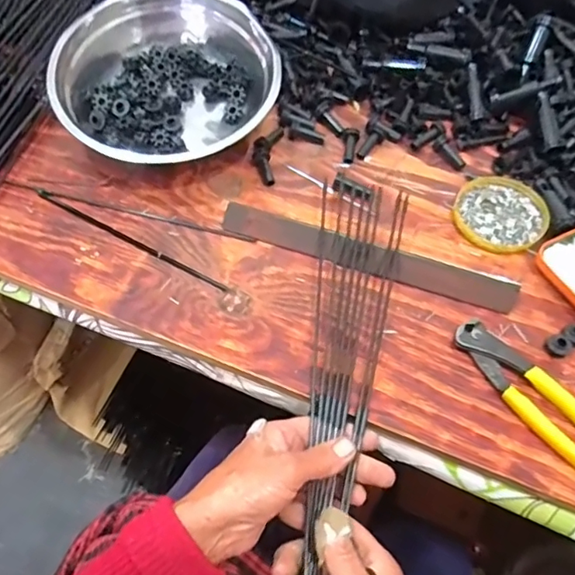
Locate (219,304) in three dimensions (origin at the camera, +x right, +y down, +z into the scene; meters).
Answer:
(-0.061, 0.015, 0.466)

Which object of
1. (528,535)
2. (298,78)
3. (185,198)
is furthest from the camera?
(528,535)

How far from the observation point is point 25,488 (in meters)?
1.068

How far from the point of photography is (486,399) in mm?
431

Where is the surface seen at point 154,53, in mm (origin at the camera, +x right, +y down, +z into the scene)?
(-150, -260, 605)

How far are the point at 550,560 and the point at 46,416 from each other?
1.099 meters

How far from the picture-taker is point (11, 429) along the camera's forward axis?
3.571ft

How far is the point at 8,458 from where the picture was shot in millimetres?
1084

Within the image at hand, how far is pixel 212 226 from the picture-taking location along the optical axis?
515 mm

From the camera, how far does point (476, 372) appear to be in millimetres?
444

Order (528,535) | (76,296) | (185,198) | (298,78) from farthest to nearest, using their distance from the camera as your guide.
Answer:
(528,535) > (298,78) > (185,198) > (76,296)

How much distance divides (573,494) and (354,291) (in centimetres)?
22.3

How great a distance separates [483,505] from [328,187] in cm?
91.0

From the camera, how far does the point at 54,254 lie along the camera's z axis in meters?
0.484

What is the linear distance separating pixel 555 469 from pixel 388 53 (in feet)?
1.592

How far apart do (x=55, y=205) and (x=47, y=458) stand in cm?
77.6

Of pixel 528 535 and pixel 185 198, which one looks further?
pixel 528 535

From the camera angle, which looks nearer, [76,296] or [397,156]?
[76,296]

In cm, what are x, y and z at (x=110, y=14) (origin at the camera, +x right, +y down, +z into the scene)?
(-17.7, -27.0, 53.8)

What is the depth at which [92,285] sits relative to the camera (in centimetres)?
47.0

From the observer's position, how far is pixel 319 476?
36.9cm

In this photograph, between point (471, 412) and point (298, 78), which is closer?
point (471, 412)

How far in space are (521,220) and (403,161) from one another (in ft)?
0.427
